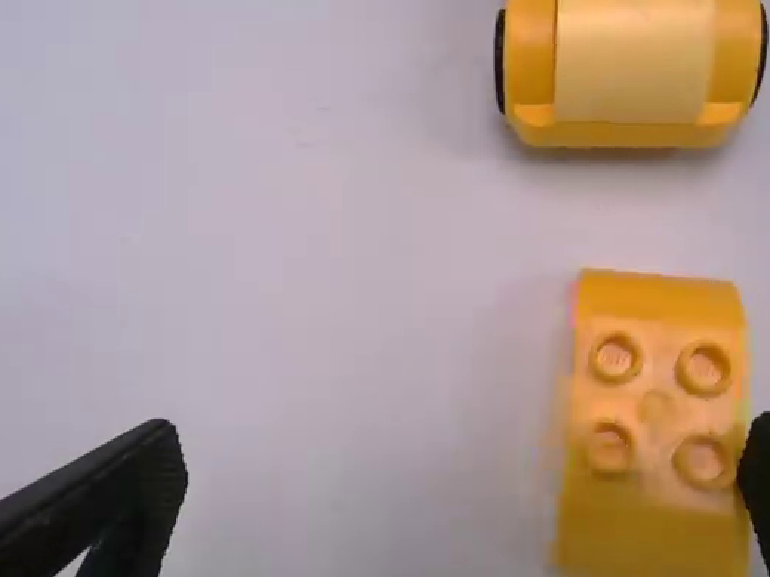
the yellow curved block located at (631, 37) lateral side - Right
the yellow curved block located at (631, 37) depth from viewpoint - 0.118 m
